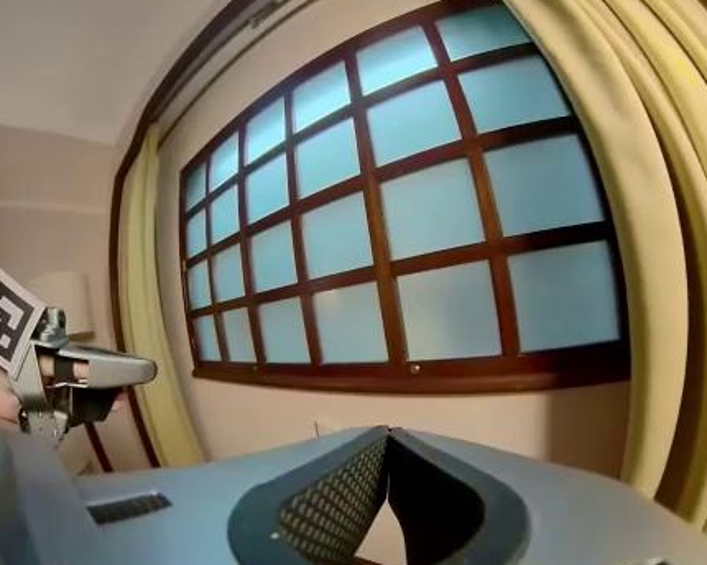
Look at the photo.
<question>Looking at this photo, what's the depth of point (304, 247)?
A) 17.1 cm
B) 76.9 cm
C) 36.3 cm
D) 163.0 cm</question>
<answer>B</answer>
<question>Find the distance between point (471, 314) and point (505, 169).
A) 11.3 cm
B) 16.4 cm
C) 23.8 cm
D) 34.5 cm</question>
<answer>D</answer>
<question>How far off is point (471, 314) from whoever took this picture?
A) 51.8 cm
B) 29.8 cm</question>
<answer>A</answer>
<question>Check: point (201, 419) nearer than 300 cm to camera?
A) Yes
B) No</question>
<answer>A</answer>
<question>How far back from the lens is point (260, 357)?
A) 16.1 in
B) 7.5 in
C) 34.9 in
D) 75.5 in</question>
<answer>C</answer>
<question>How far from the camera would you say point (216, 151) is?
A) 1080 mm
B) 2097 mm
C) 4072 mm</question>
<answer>A</answer>
